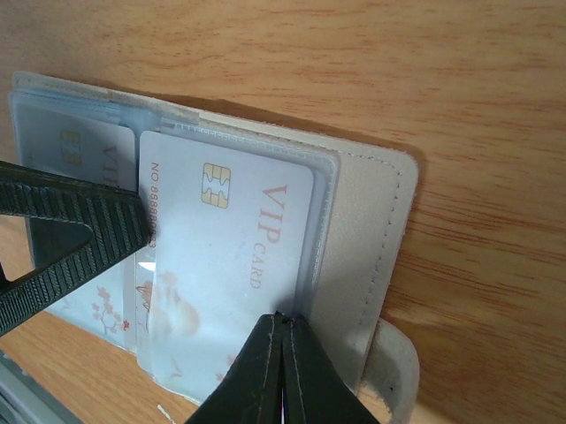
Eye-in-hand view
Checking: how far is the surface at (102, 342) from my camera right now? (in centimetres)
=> I'd say 16.7 cm.
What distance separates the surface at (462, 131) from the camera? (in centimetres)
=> Estimated at 6.7 cm.
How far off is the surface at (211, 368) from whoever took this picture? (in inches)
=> Looks like 4.2 in.
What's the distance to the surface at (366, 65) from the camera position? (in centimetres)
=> Its depth is about 7.3 cm.
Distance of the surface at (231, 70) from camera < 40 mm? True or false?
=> False.
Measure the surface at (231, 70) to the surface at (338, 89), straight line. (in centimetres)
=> 3.1 cm
